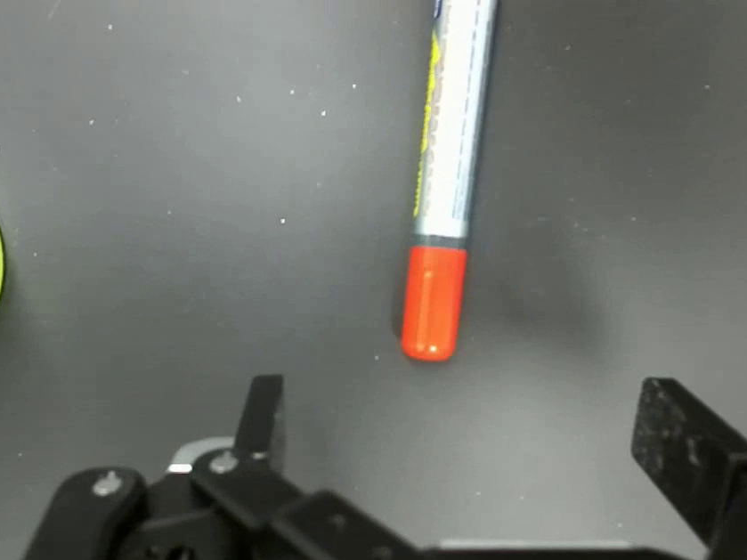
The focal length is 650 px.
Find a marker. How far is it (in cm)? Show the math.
Position in the image: (453, 133)
Edge pixels: (417, 175), (474, 182)
Size in pixels = √((474 − 417)² + (182 − 175)²) = 57 px
Physical size ≈ 1.8 cm
Distance = focal length × physical size / size in pixels = 650 × 1.8 / 57 = 20.5 cm
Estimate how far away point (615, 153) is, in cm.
21.8
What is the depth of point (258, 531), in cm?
9.5
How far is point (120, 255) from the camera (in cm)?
22.6
